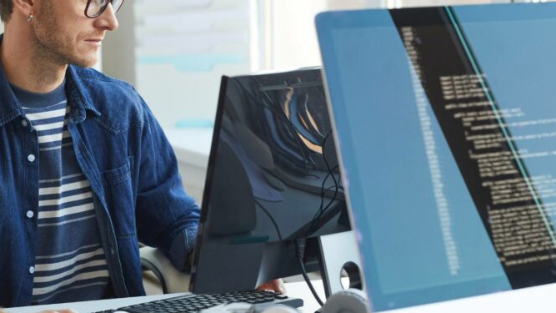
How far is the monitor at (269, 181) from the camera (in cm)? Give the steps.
Endpoints: (255, 74), (255, 289)
Physical size ≈ 24.7 cm
Apparent size = 289 - 74 = 215 px
Focal length ≈ 1750 px
Distance = focal length · physical size / apparent size = 1750 · 24.7 / 215 = 201.0 cm
